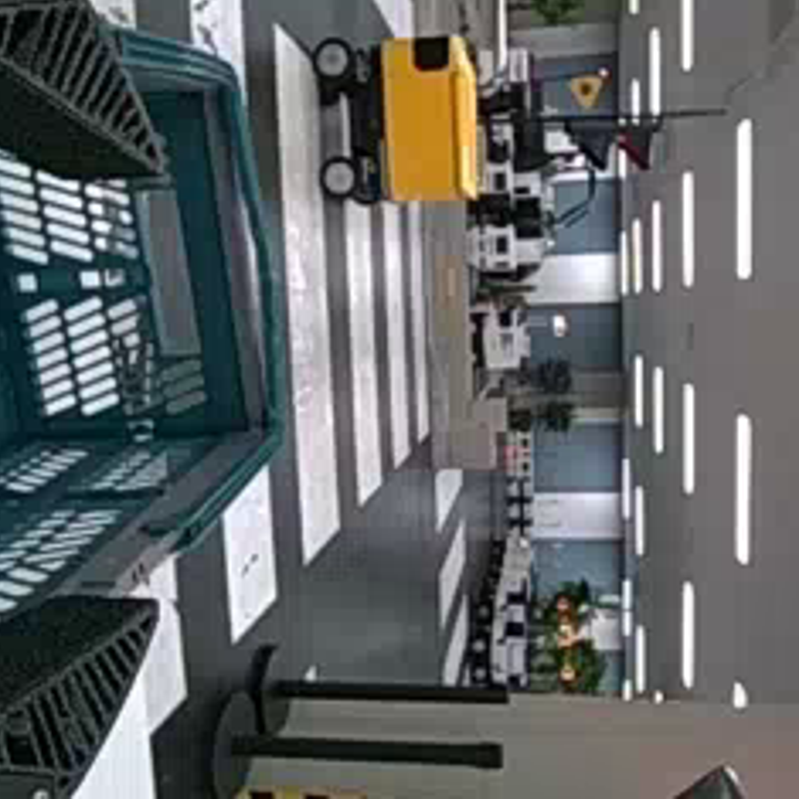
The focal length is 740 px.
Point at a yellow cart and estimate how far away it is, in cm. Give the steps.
Pixel: (402, 79)
Edge pixels: (396, 42), (396, 198)
Size in the image = 198 - 42 = 156 px
Physical size ≈ 69.1 cm
Depth = focal length · physical size / size in the image = 740 · 69.1 / 156 = 327.8 cm
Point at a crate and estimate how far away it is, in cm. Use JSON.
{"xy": [52, 416], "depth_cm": 41.4}
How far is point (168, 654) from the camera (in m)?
2.026
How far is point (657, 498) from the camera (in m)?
10.524
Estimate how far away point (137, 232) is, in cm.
38.8
